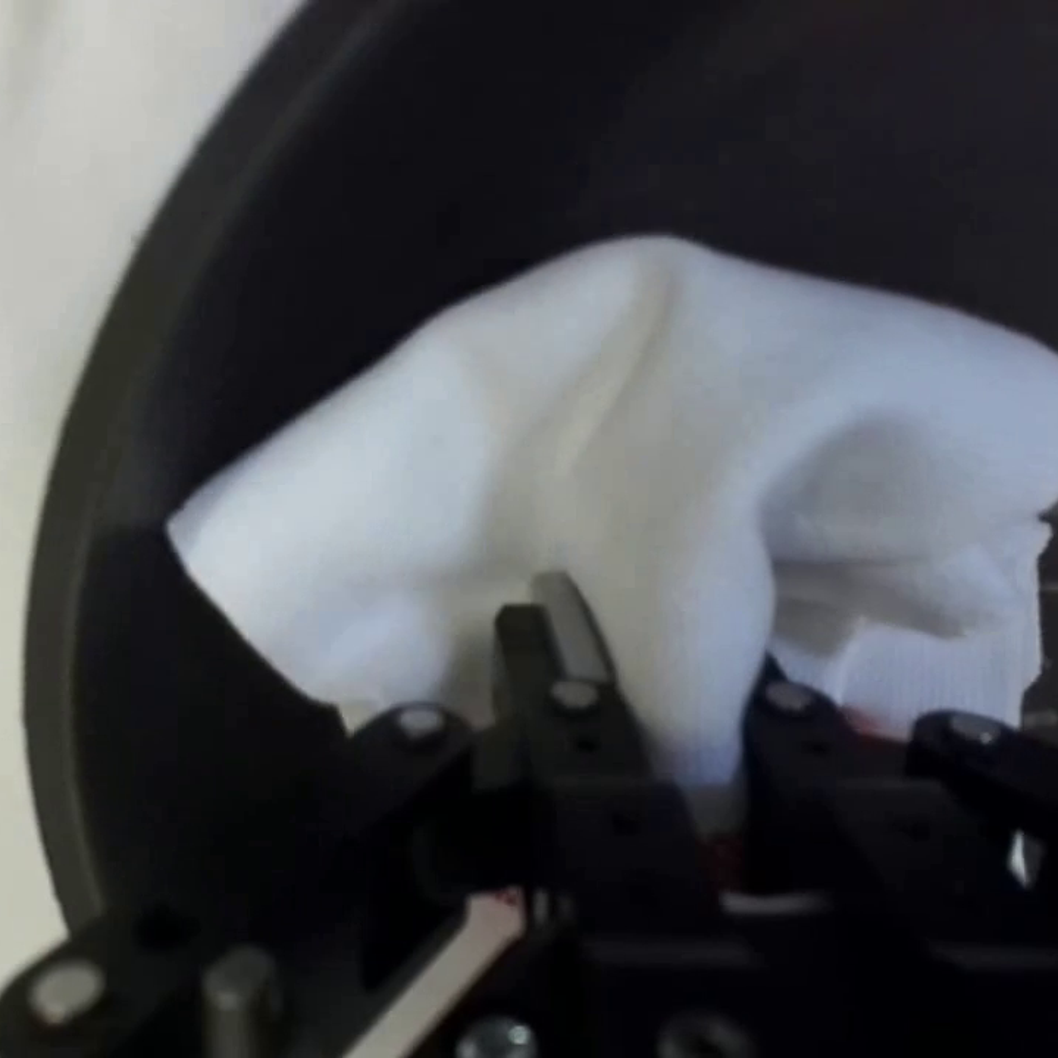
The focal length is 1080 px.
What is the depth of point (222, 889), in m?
0.093
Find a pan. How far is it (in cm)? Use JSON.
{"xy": [797, 132], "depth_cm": 15.6}
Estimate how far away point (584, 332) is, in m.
0.144
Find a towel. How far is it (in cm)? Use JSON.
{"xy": [619, 397], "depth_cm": 14.3}
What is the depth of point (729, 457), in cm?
13.2
